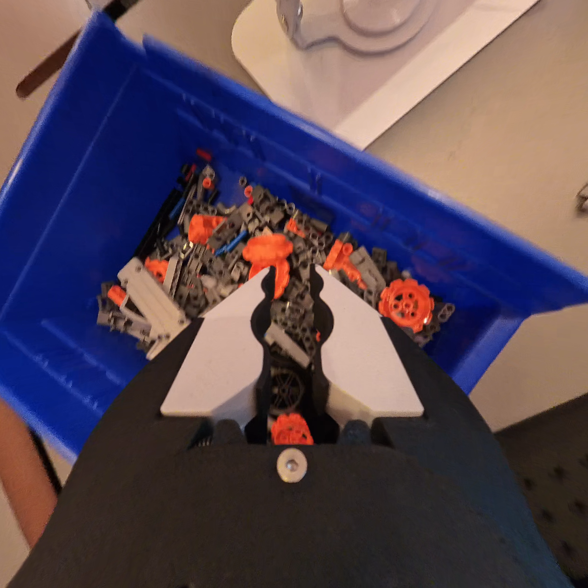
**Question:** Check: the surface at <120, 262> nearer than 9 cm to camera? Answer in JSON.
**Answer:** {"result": false}

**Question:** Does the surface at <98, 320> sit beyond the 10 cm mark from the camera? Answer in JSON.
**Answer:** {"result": true}

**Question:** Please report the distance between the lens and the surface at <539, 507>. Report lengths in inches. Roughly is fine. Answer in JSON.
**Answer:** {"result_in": 7}

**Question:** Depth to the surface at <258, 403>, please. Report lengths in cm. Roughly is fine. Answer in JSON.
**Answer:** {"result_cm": 7}

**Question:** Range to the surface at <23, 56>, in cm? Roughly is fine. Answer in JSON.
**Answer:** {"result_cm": 26}

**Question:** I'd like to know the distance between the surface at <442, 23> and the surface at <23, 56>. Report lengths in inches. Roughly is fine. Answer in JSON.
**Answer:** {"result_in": 16}

